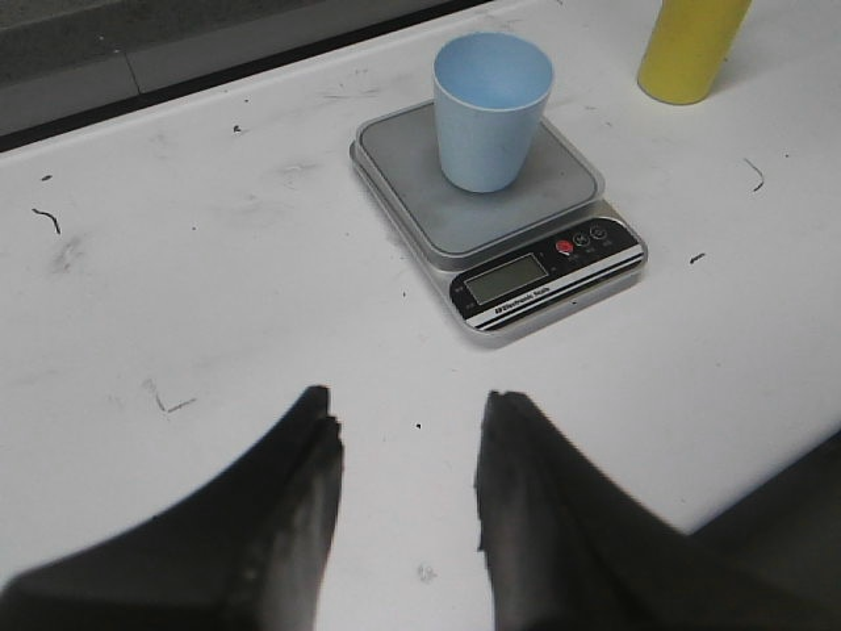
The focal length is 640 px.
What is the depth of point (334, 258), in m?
0.460
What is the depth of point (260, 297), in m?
0.438
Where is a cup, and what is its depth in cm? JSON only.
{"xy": [492, 75], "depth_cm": 43.3}
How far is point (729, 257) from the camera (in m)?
0.469
